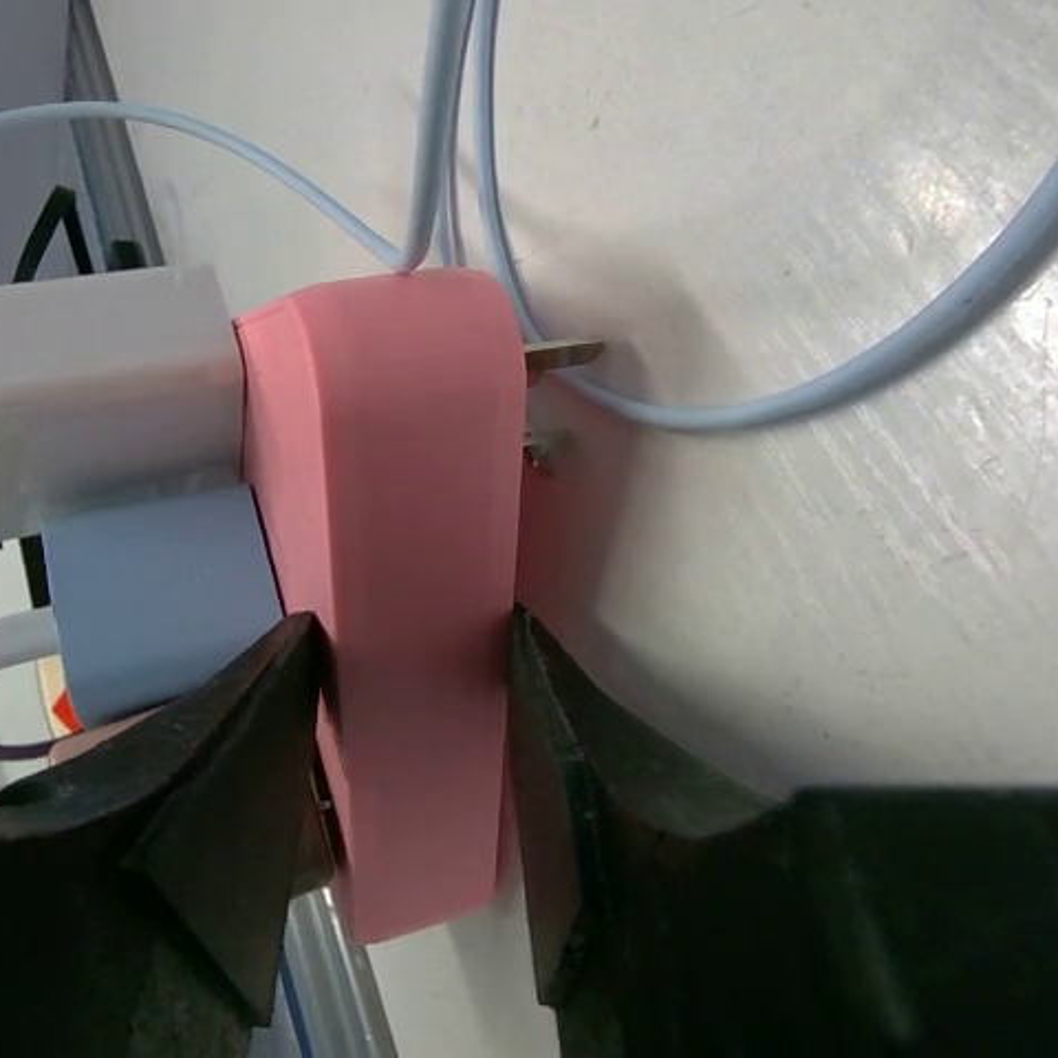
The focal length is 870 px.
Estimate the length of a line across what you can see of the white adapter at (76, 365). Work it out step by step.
Physical size ≈ 4.5 cm
Opposite edges: (64, 280), (97, 506)
Apparent size = sqrt((97 - 64)^2 + (506 - 280)^2) = 228 px
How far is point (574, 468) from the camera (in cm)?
14.6
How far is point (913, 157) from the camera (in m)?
0.09
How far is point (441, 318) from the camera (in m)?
0.12
